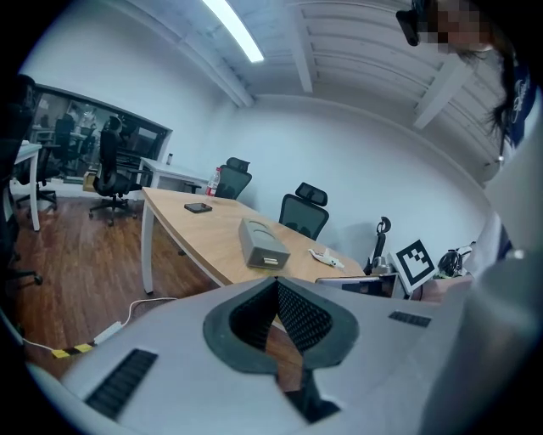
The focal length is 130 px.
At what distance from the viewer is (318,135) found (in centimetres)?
168.2

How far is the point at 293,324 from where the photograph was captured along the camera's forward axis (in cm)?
7.9

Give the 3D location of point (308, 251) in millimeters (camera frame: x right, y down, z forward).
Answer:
(197, 193, 688)

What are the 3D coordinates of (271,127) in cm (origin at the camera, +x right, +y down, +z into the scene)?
(-3.7, -154.2, 193.6)

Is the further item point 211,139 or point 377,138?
point 211,139

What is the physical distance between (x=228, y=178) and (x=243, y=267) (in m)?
1.557

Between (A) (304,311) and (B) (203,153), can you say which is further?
(B) (203,153)

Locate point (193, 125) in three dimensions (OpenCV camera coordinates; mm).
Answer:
(-1555, -1792, 1954)

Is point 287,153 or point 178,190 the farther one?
point 178,190

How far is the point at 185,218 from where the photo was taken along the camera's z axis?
432 mm

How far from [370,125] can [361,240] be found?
5.637 ft

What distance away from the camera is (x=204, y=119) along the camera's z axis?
6.761 feet

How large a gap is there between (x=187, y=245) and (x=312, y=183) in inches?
67.93

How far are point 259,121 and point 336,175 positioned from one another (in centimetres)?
166.0

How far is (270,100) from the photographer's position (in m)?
1.943

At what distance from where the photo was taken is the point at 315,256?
58.6 centimetres

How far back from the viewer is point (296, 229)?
130.5 centimetres

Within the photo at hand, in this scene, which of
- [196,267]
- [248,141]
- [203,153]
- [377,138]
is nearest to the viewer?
[196,267]

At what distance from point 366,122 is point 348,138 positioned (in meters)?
0.444

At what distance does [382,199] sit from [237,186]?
195.8cm

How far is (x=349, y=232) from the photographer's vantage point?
1.570 m

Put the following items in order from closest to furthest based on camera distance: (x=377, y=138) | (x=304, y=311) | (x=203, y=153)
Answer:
(x=304, y=311)
(x=377, y=138)
(x=203, y=153)

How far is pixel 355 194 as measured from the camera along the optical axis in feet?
5.061
